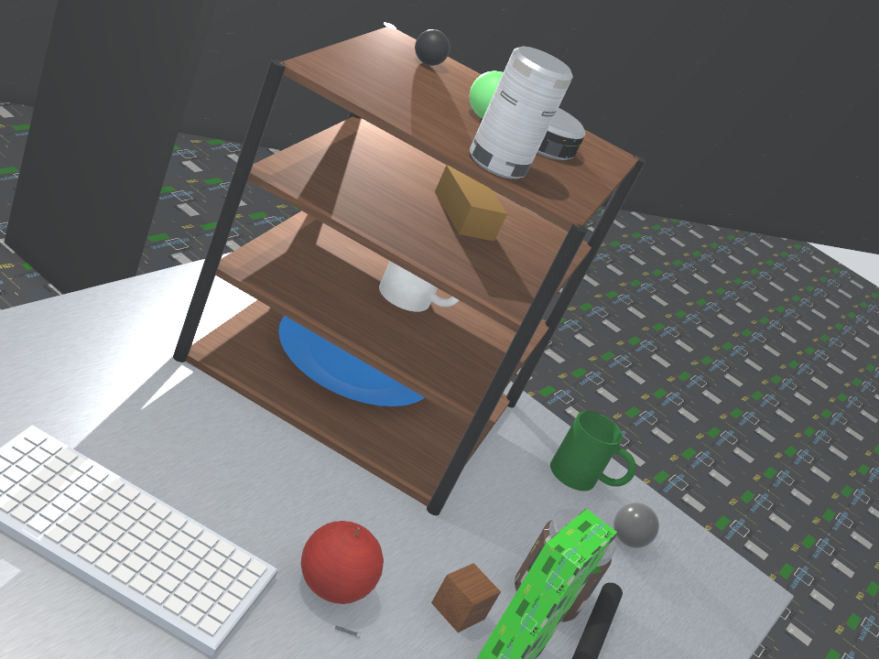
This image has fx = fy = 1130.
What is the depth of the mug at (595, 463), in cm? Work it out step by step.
True size: about 9.8 cm
Endpoints: (580, 490), (617, 425)
Apparent size = sqrt((617 - 580)^2 + (490 - 425)^2) = 75 px
Depth = focal length * true size / apparent size = 1130 * 9.8 / 75 = 147.7 cm
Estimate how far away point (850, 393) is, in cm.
421.1
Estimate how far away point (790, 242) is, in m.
5.392
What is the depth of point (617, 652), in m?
1.256
